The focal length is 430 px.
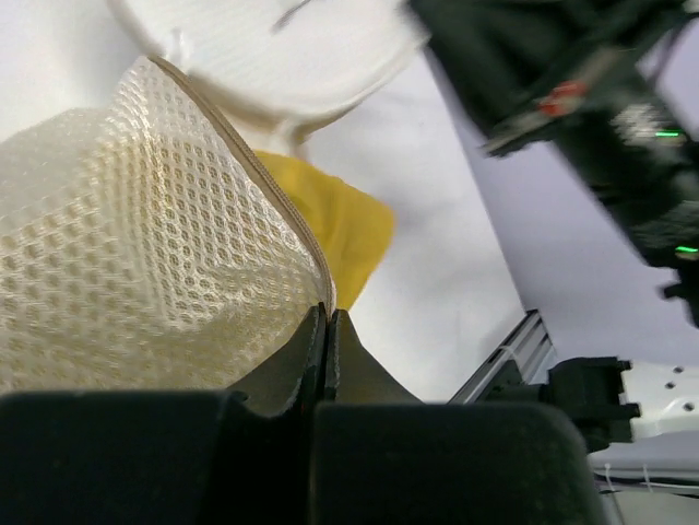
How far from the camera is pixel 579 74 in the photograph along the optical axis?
0.19 meters

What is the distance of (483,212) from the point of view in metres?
0.70

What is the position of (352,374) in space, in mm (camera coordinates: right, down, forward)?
(1, 22, 87)

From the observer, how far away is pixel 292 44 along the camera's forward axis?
0.21 m

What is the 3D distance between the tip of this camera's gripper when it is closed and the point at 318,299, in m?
0.01

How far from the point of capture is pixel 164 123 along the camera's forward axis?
14.6 cm

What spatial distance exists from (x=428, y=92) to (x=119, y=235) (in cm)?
63.9

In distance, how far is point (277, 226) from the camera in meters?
0.14

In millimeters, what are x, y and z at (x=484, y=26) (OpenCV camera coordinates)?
(67, -117, 207)

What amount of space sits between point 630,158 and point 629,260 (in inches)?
20.71

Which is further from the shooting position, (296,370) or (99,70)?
(99,70)

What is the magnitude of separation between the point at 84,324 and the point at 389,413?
125 mm

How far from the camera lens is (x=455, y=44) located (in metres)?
0.21

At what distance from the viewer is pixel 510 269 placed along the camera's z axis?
766 mm

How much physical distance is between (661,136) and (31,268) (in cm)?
26.9

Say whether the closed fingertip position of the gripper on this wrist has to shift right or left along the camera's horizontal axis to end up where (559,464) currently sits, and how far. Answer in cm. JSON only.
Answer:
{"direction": "right", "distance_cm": 2.1}

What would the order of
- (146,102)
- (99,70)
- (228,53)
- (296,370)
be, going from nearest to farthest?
1. (296,370)
2. (146,102)
3. (228,53)
4. (99,70)

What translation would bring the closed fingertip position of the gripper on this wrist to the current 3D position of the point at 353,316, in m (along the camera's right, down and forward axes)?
(0.011, 0.028, 0.237)

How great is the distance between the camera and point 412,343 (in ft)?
1.45

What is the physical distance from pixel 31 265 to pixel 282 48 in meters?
0.15

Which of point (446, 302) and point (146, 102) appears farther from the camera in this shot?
point (446, 302)

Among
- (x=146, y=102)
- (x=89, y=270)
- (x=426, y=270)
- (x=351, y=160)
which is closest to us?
(x=89, y=270)

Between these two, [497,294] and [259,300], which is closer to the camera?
[259,300]

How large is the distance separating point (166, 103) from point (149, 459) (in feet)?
0.48

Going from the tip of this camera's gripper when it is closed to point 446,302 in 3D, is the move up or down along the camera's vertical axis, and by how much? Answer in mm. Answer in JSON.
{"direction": "down", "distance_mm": 27}

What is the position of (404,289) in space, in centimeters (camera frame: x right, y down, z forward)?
(6.1, 2.6, 46.1)

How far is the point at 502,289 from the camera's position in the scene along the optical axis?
2.197ft
